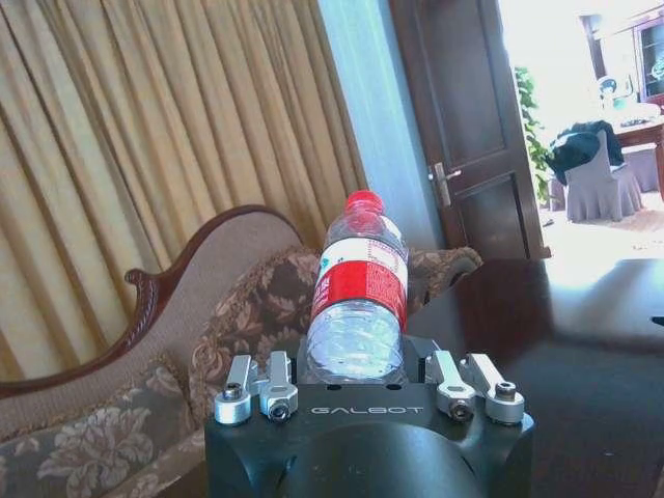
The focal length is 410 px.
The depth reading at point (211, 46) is 2.38 m.
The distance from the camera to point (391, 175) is 2.45 m.
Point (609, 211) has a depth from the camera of 3.53 m.
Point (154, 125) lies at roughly 2.18 m from the camera.
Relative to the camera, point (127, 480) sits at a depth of 1.22 m.
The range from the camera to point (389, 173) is 2.45 m.
